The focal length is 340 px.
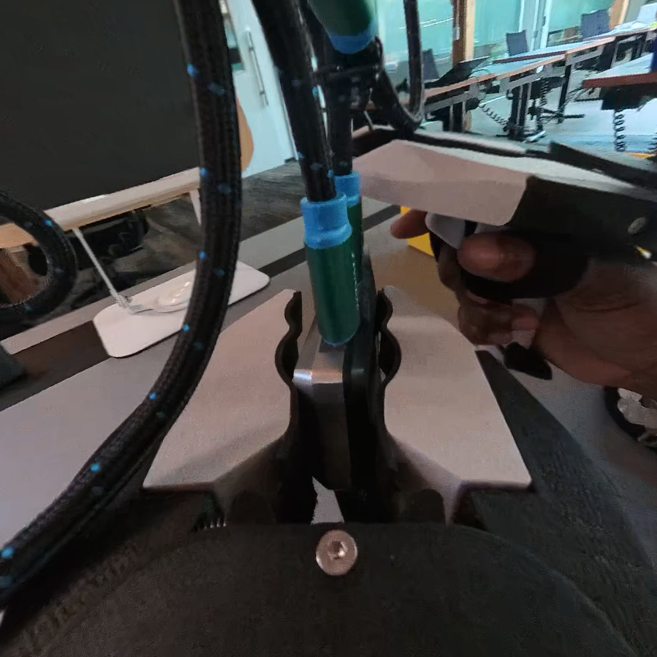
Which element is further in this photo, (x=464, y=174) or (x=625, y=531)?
(x=464, y=174)

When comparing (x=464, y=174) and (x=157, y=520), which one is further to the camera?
(x=464, y=174)

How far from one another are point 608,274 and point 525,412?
0.295ft

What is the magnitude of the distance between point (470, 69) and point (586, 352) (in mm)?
3026

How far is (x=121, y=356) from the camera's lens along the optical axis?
16.34 inches

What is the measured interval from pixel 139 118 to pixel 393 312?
1.409 ft

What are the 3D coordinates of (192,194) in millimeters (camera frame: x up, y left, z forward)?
(185, 186, 469)

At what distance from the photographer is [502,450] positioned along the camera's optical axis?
0.067 m

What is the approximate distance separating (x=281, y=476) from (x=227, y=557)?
2.3 cm

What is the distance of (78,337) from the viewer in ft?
1.562

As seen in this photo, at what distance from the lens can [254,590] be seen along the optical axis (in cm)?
4.7

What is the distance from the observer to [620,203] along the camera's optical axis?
0.094m

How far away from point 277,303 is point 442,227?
0.083 metres

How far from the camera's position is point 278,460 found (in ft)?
0.232

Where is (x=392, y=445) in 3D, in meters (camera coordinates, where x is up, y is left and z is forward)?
(-0.024, -0.013, 0.070)

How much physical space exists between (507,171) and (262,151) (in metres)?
5.314

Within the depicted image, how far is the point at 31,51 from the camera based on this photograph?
0.330 m

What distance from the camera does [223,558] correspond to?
1.99 inches

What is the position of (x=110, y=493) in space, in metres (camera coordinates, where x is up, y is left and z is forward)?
(-0.028, 0.037, 0.060)

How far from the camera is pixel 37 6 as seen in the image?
328 mm
